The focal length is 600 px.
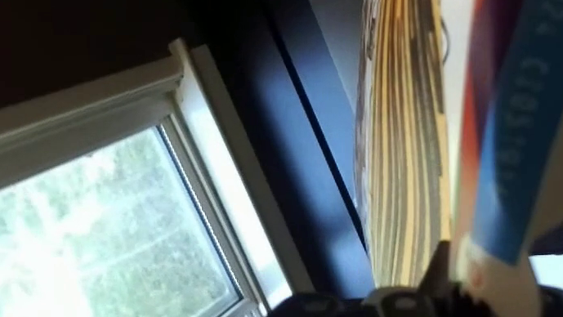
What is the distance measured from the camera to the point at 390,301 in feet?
0.395

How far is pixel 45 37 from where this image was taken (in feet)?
3.483

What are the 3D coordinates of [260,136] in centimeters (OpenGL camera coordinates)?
(-4.1, 4.3, -124.9)

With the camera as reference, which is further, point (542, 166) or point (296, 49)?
point (296, 49)

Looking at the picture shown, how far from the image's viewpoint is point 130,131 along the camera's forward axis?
1.210 meters

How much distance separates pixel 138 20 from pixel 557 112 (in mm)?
1149

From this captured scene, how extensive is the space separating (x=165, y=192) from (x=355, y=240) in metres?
0.444

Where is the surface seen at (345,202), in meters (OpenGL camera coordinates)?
(0.125, -0.086, -1.164)

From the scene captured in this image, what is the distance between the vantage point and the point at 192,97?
125.4 centimetres

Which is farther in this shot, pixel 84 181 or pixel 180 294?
pixel 180 294

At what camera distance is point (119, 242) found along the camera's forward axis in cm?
129.7

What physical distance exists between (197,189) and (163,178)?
0.081m

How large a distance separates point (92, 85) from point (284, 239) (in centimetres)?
49.7

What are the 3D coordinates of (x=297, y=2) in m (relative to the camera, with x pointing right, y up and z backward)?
(0.029, 0.265, -1.049)

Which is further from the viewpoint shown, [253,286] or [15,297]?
[253,286]

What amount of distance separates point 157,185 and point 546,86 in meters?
1.299

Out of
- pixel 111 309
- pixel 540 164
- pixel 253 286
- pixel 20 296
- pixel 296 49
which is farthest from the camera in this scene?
pixel 253 286

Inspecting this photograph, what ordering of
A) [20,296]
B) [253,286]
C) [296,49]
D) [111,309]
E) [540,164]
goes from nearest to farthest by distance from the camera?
[540,164]
[296,49]
[20,296]
[111,309]
[253,286]

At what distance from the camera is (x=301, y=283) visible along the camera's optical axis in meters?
1.323

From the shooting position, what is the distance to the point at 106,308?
50.20 inches

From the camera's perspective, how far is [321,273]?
1297mm

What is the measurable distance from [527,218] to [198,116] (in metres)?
1.194

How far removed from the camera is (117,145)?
1295mm
